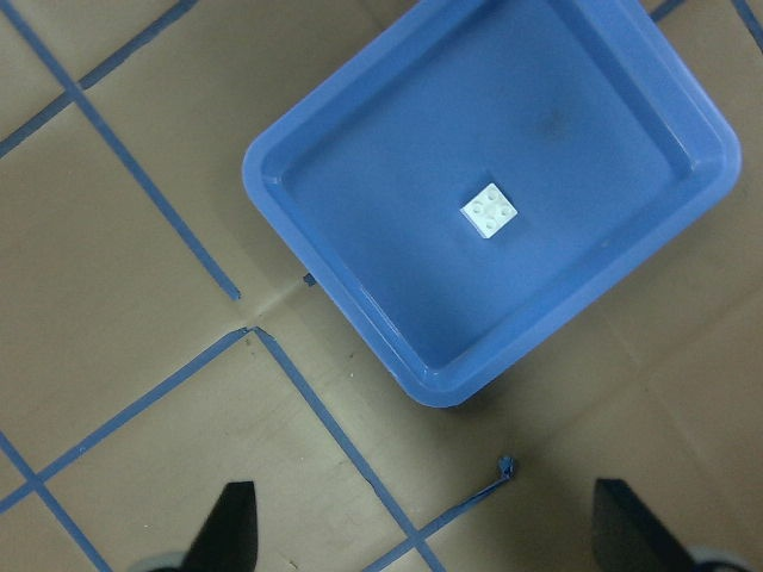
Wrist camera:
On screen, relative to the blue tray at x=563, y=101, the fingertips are lower.
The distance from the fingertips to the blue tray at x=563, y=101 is 394 millimetres.
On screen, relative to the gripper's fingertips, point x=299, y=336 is higher.
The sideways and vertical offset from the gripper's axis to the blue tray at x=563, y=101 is 137 millimetres right and 181 millimetres up.
